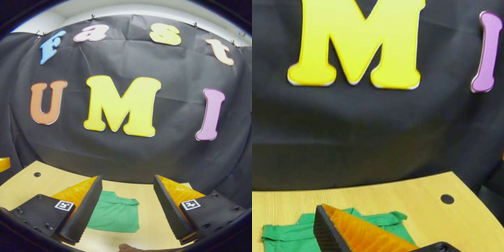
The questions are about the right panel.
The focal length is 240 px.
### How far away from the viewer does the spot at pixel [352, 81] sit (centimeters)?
51.9

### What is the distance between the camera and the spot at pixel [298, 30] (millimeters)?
424

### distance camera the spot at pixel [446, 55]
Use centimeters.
62.1

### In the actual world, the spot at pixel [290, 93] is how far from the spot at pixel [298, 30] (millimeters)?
157

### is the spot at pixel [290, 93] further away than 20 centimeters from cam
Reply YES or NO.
YES.

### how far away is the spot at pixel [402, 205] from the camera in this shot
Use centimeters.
64.8

